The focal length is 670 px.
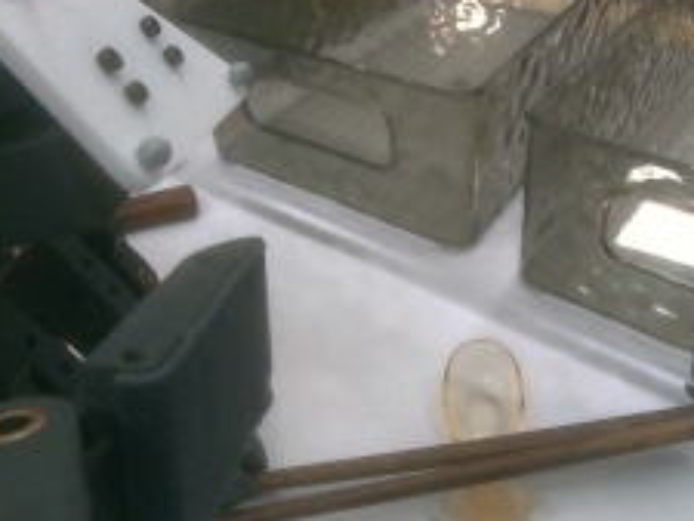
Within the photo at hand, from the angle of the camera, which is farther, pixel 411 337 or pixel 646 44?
pixel 646 44

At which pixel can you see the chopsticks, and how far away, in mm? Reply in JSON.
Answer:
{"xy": [495, 454], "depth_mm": 203}

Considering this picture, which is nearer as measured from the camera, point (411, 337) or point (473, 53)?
point (411, 337)

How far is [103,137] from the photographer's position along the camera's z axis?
0.122 metres

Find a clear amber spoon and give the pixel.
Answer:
(482,405)

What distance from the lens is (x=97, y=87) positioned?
125 mm

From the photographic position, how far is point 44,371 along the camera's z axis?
16.0 centimetres

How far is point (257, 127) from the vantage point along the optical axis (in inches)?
12.56

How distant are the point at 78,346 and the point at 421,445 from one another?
0.355ft

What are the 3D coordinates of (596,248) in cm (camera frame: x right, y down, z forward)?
(9.0, -0.4, 23.1)

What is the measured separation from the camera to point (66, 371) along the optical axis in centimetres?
16.9

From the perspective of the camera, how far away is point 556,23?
27.5 cm

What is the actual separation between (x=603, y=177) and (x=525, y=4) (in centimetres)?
30.5

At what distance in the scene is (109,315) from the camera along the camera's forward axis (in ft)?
0.632

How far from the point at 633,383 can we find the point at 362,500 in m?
0.103

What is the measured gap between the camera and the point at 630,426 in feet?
0.661

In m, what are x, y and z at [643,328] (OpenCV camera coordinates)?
(0.110, 0.025, 0.239)

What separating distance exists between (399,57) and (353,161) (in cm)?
16.1

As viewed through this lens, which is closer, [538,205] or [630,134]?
[538,205]
